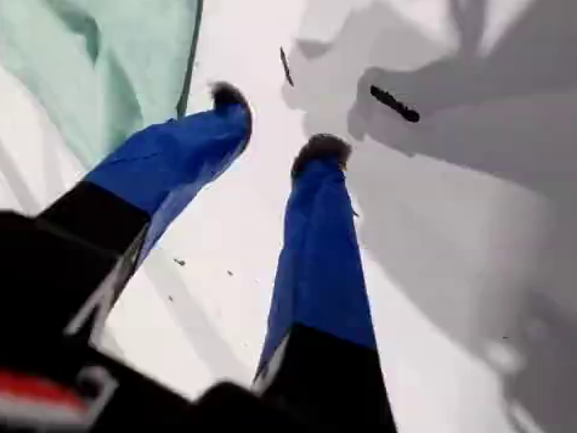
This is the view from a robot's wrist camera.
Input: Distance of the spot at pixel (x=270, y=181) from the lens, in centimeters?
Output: 22.6
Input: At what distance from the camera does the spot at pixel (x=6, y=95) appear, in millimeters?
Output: 466
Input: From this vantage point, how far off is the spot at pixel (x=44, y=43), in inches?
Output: 12.7
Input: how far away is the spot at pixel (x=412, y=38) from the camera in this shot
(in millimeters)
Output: 153
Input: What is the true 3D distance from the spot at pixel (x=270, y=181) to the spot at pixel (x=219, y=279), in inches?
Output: 3.3
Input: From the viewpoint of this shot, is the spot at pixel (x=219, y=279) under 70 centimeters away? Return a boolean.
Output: True
